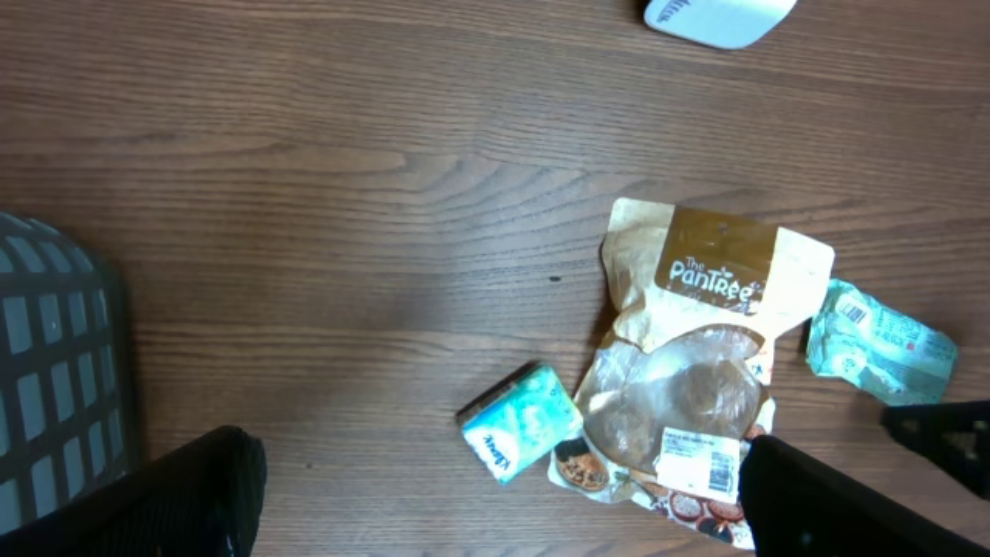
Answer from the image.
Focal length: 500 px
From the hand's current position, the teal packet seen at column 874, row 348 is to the right.
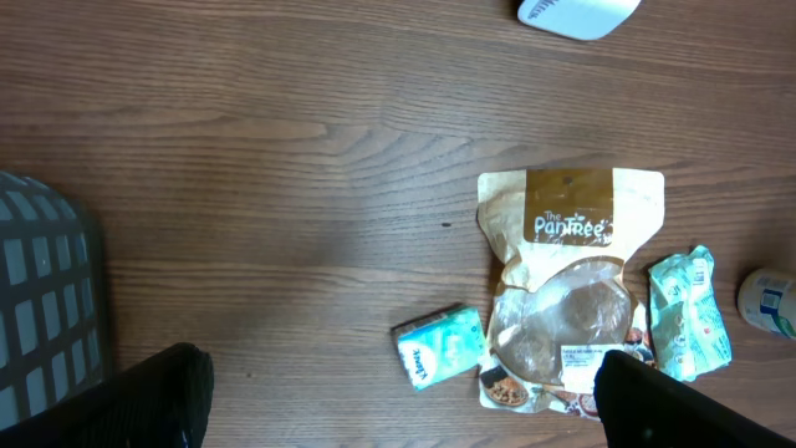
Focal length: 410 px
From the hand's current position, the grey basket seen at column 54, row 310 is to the left.
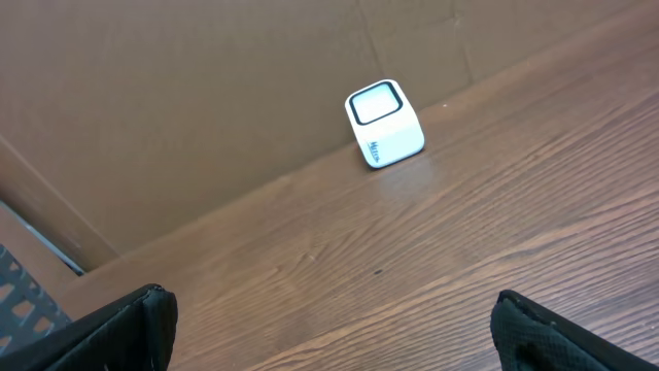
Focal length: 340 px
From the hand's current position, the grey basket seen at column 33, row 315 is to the left.
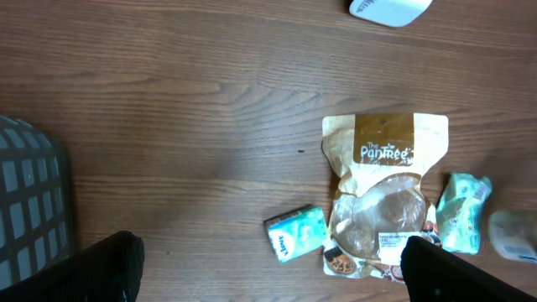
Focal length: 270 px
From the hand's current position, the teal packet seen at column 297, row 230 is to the right.
